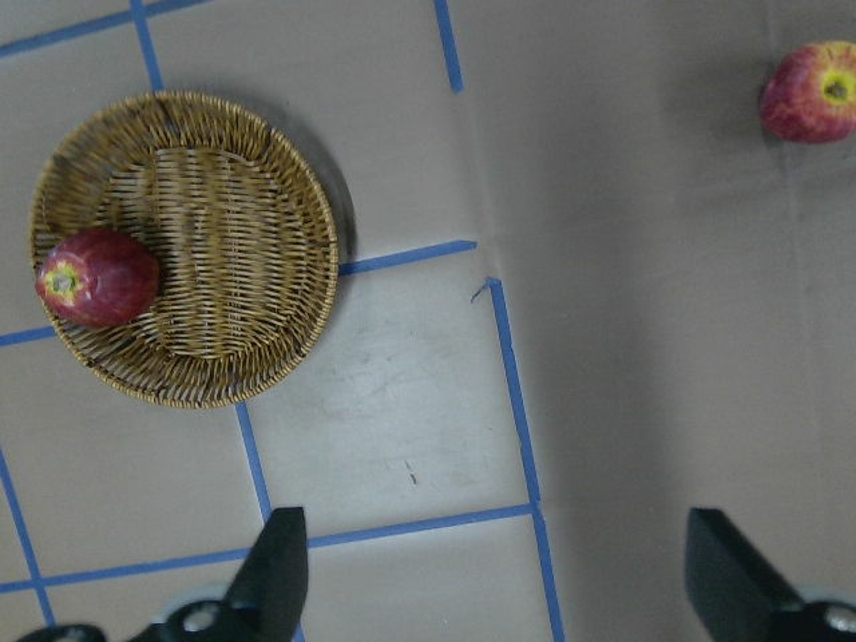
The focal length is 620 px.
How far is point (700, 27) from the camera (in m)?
0.501
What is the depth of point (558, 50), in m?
0.501
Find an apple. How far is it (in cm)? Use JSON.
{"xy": [99, 277], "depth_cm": 46.7}
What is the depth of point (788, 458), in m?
0.555
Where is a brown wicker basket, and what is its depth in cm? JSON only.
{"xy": [182, 170], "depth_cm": 50.1}
